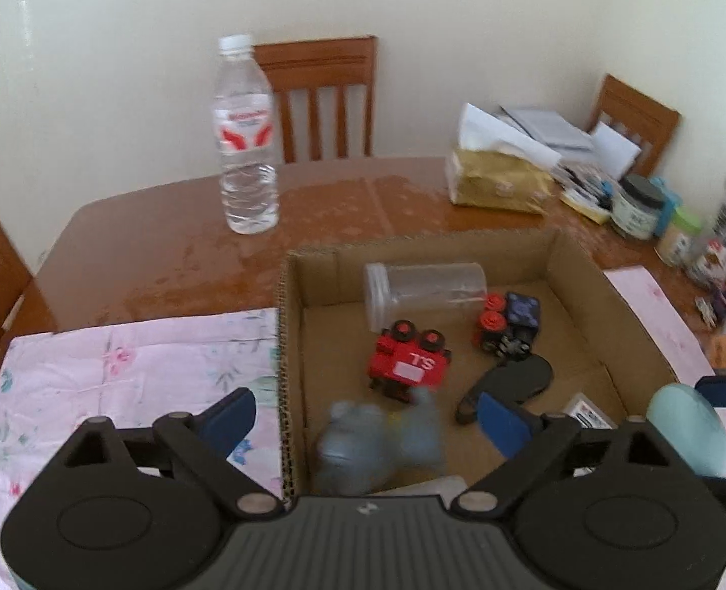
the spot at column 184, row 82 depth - 898 millimetres.
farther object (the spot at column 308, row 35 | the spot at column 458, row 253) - The spot at column 308, row 35.
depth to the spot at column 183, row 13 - 750 millimetres.
